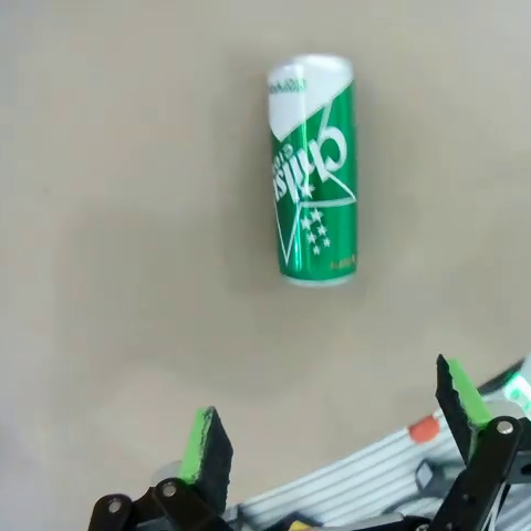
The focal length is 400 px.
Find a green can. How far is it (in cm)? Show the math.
Location: (313, 172)
Edge pixels: (273, 171), (357, 167)
Apparent span = sqrt((357 - 273)^2 + (171 - 167)^2) = 84 px
Physical span ≈ 5.0 cm
Depth = focal length * physical span / apparent span = 400 * 5.0 / 84 = 23.8 cm
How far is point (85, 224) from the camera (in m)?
0.255
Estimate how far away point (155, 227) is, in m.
0.265
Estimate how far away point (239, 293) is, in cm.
29.5
